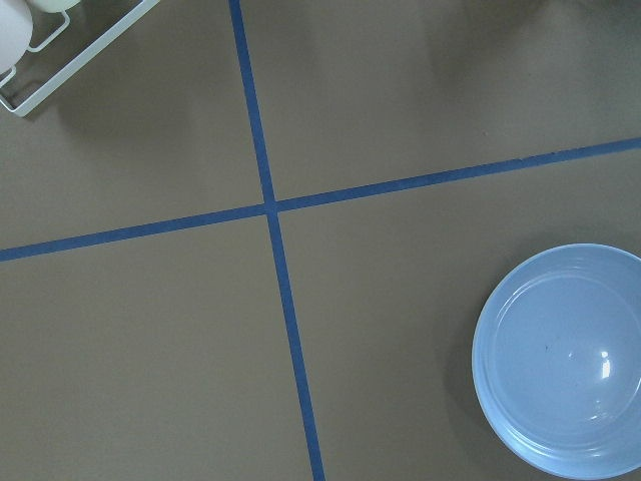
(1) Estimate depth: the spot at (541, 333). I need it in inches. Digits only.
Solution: 16.3
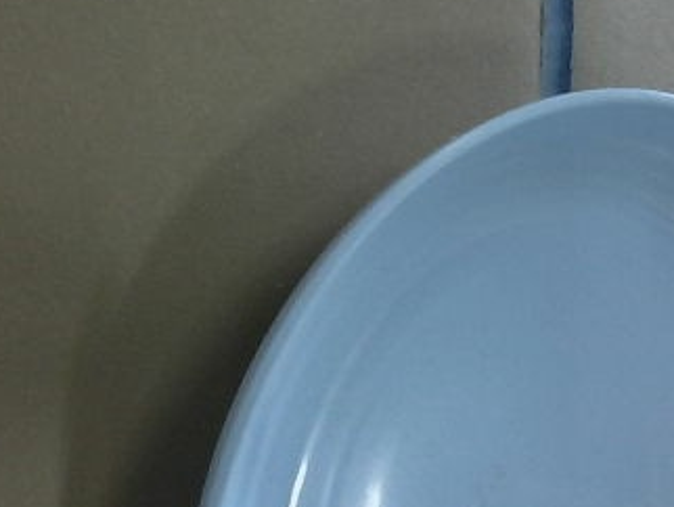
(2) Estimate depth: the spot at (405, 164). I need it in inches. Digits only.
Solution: 8.3
